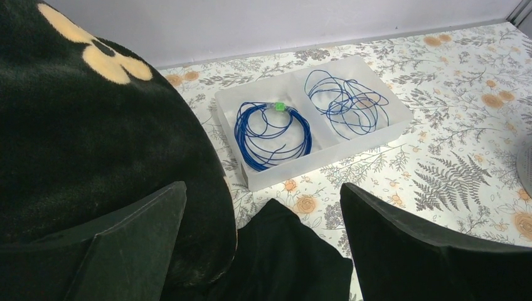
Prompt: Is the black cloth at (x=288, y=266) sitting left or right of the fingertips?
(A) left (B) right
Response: (B) right

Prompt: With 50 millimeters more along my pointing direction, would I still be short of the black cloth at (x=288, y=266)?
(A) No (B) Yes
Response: (A) No

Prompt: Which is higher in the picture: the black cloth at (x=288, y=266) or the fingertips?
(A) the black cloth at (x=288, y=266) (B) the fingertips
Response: (B) the fingertips

